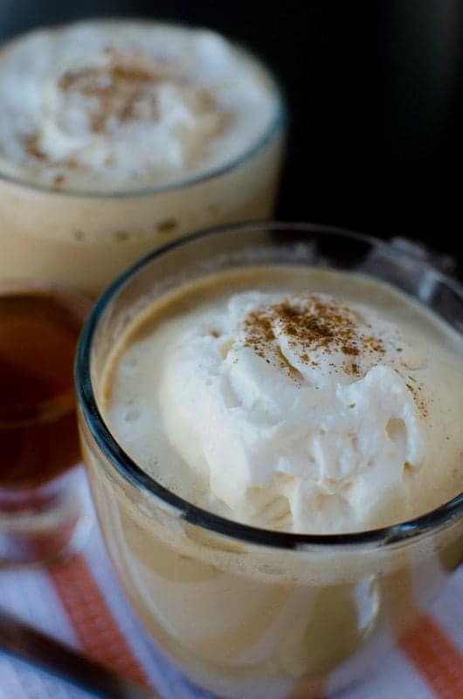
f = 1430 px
[request] From this vantage point, how far off is the spot at pixel (83, 591)?
[reply] ~33 centimetres
[request] Compute the depth of the whipped cream swirl at (298, 412) in camera coordinates.
[reply] ~27 centimetres
[request] Seen from the camera, which is farther off, the spot at pixel (95, 242) or the spot at pixel (272, 371)?
[reply] the spot at pixel (95, 242)
[request] Along the viewing direction, how far away is the spot at pixel (336, 339)?
[reply] ~28 centimetres
[request] Find the distance between the spot at pixel (83, 591) and the spot at pixel (272, 371).
[reply] ~8 centimetres
